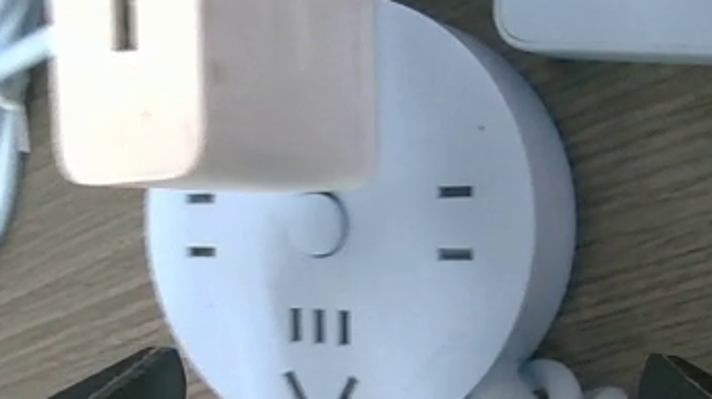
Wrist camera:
Input: What is the separation between the fingertips and the plug at x=214, y=7? [metres] A rough figure will do.
Output: 0.07
Input: Can you tell me the distance from the gripper's fingers to the round socket at x=377, y=298? [metres] A rough figure will do.
Output: 0.03
